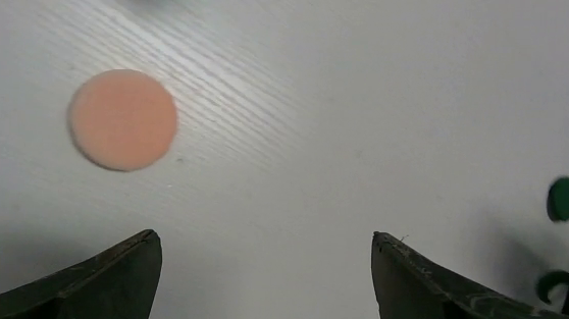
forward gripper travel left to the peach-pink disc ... 10.1 centimeters
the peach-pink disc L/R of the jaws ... left
